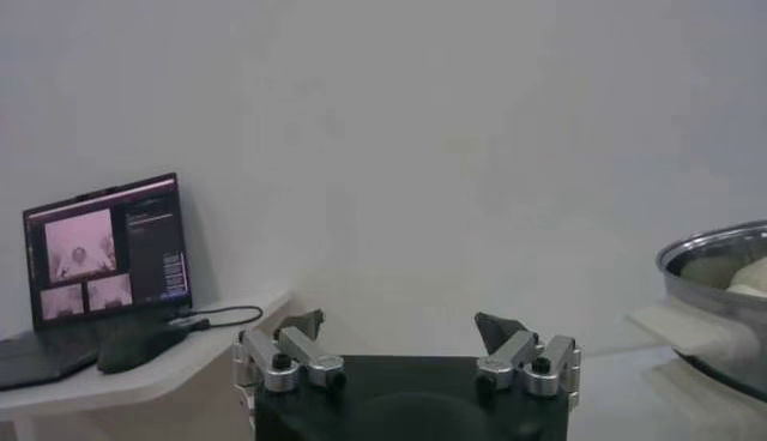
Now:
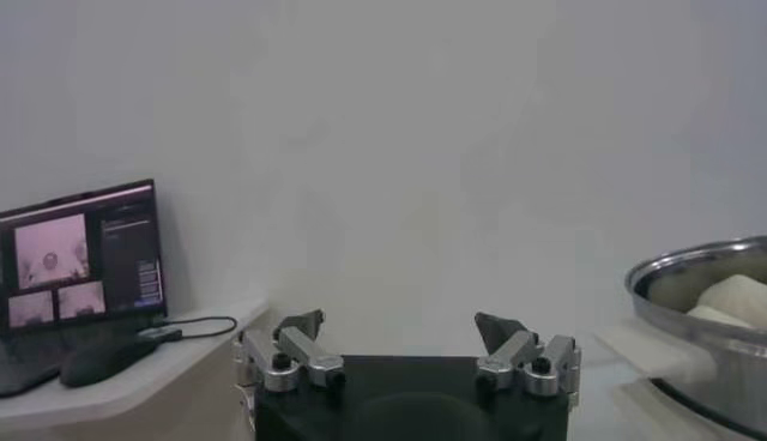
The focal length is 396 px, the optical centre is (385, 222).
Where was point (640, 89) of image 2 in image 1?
[665, 69]
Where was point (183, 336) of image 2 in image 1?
[211, 324]
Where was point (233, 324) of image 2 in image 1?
[258, 313]
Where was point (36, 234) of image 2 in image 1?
[65, 229]
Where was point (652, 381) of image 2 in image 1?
[688, 361]
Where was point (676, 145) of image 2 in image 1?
[703, 126]
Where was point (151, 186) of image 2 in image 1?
[174, 179]
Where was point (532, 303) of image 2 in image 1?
[555, 289]
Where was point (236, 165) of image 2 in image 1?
[256, 157]
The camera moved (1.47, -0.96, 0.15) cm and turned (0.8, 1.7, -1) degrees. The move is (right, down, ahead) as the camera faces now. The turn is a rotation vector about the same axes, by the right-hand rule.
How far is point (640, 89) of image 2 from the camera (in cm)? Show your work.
Match in image 1: (665, 69)
Lens distortion: small
Without the rotation = (665, 69) rotated by (-0.8, -1.7, 1) degrees = (649, 83)
Parallax in x = 649 - 640 = 9 px, too small to triangulate
Depth by eye: about 61.1 cm
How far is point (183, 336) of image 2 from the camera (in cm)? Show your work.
Match in image 1: (211, 324)
Lens distortion: small
Without the rotation = (211, 324) rotated by (-0.8, -1.7, 1) degrees = (194, 328)
Parallax in x = 194 - 183 = 11 px
Pixels from centre = 194 - 385 = -191 px
Depth = (focal length * move right - pixels from centre * move ahead) / parallax = (396 * 1.47 - (-191) * 0.15) / 11 = (582.12 - (-28.65)) / 11 = 610.77 / 11 = 55.5 cm
